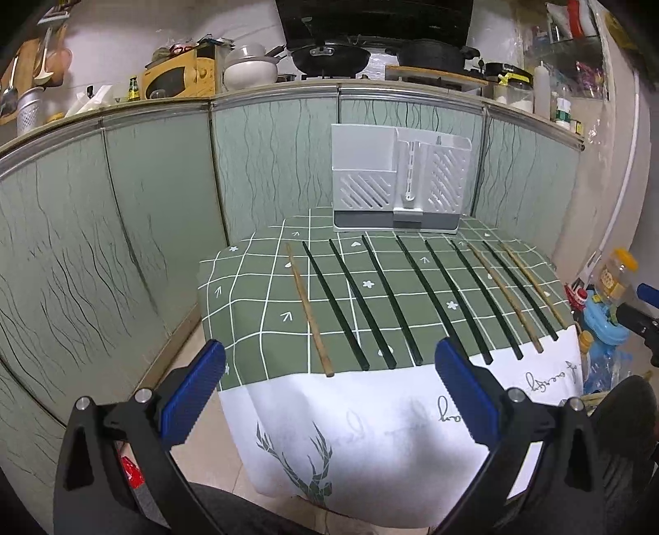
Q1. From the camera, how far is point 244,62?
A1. Close to 57.1 centimeters.

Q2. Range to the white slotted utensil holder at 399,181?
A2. Approximately 39.0 centimeters.

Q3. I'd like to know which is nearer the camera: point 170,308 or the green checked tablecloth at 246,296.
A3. Looks like the green checked tablecloth at 246,296.

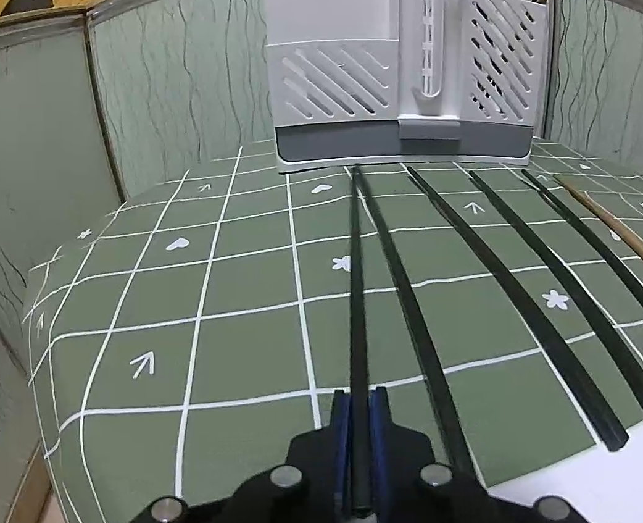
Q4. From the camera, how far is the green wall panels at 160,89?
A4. Close to 66.2 centimeters.

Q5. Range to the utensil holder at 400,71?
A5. Approximately 28.1 centimeters.

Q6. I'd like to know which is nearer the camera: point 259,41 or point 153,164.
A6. Looks like point 259,41.

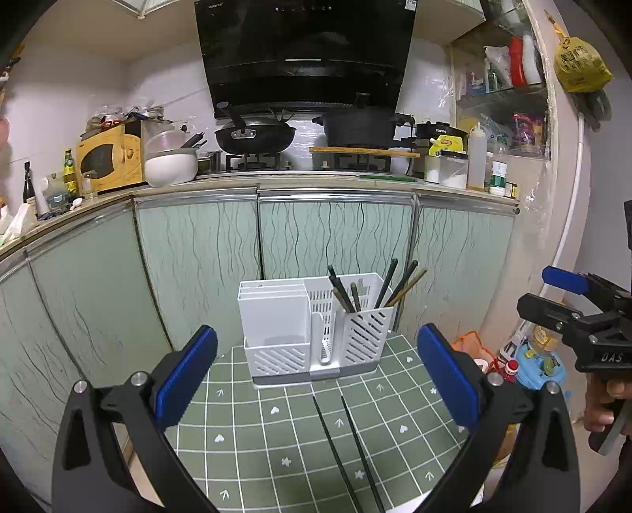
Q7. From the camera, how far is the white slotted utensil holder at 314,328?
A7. Close to 36.4 centimeters.

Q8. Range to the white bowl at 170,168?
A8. Approximately 59.9 centimeters.

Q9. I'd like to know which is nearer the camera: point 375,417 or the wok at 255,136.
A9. Looks like point 375,417.

